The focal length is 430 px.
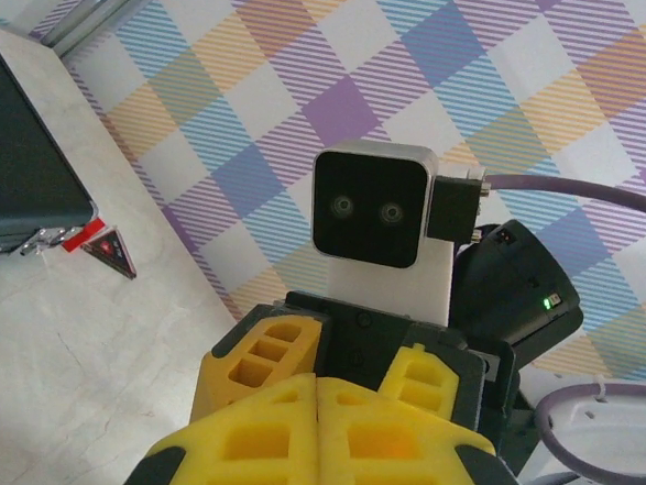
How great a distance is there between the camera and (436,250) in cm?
15.6

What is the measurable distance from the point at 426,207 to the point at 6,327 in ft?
1.07

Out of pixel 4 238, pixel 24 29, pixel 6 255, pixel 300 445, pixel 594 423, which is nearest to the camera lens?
pixel 300 445

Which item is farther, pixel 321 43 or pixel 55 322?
pixel 321 43

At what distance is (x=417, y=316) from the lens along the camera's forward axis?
0.548ft

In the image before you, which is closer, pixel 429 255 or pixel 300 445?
pixel 300 445

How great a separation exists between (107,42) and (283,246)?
42.7 cm

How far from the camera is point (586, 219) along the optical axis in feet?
2.12

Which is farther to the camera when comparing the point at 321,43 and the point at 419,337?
the point at 321,43

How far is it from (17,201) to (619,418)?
0.44 m

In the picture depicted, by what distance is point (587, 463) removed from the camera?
10.94 inches

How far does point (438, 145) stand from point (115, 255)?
467 millimetres

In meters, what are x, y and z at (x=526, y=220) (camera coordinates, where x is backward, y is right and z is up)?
(-0.655, 0.307, 0.033)

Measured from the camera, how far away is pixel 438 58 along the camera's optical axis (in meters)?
0.63

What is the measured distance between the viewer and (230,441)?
2.72 inches

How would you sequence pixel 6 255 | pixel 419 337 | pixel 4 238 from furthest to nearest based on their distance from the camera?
pixel 6 255
pixel 4 238
pixel 419 337

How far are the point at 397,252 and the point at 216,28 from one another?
62.2cm

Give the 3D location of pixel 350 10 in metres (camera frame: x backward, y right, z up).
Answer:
(-0.627, 0.040, 0.340)

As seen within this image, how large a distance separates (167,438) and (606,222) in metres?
0.73

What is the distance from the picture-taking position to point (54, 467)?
0.29 m

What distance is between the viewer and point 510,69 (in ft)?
2.03

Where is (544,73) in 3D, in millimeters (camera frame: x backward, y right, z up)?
(-616, 316, 242)

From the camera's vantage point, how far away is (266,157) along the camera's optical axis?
0.68 m
